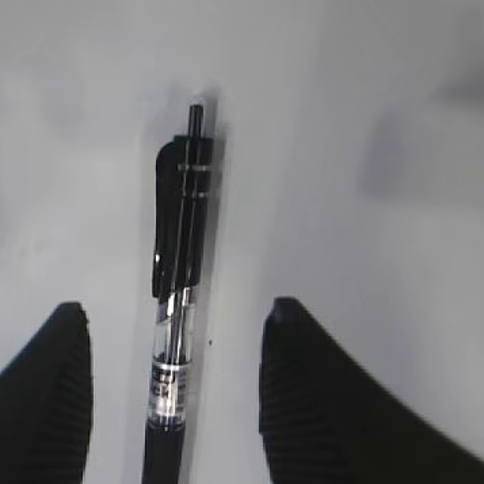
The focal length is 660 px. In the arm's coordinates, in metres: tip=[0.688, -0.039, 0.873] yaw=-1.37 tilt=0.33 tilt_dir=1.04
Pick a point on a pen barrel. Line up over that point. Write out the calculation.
Pen barrel: pixel (164, 444)
Where the gripper would land: (230, 214)
Error right in the picture ≈ -0.016 m
Error up in the picture ≈ -0.067 m
Picture right, in the arm's axes = (cos(yaw), sin(yaw)) = (cos(-1.37), sin(-1.37)) = (0.199, -0.980)
Picture up, in the arm's axes = (-sin(yaw), cos(yaw)) = (0.980, 0.199)
Move = error right × picture right + error up × picture up = -0.016 × (0.199, -0.980) + (-0.067) × (0.980, 0.199) = (-0.069, 0.002) m
Goal = tip + move = (0.688, -0.039) + (-0.069, 0.002) = (0.619, -0.037) m
Distance to move = √((-0.069)² + 0.002²) = 0.069 m
Already lined up (within 0.02 m)? 0.069 ≥ 0.02, so no
